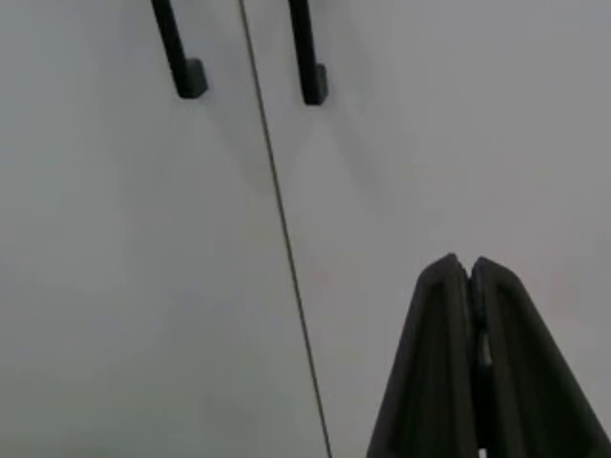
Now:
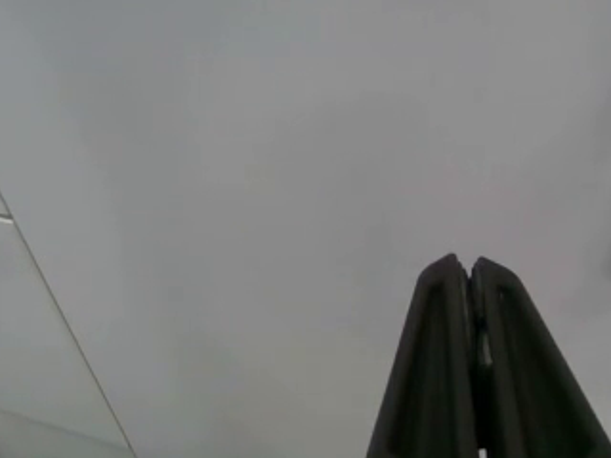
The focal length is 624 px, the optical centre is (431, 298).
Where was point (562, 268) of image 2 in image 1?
[139, 96]
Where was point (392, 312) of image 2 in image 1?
[62, 154]
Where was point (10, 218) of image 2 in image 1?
out of view
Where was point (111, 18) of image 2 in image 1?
out of view
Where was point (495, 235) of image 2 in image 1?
[96, 82]
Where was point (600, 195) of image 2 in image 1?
[136, 42]
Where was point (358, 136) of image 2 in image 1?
out of view
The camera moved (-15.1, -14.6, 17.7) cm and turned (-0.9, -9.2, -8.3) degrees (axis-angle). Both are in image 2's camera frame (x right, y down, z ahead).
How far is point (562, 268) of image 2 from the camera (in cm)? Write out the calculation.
Match in image 1: (139, 96)
Lens distortion: small
Without the rotation = (139, 96) rotated by (0.9, 9.2, 8.3) degrees = (282, 65)
Disparity in x = 282 - 562 = -280 px
Pixels from centre = 282 - 431 = -149 px
Depth = (focal length × move right - pixels from centre × move ahead) / disparity = (624 × (-15.1) - (-149) × 17.7) / (-280) = (-9422.4 - (-2637.3)) / (-280) = -6785.1 / (-280) = 24.2 cm
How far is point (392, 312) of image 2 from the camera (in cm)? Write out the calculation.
Match in image 1: (62, 154)
Lens distortion: too large to triangulate
Depth ≈ 28.6 cm
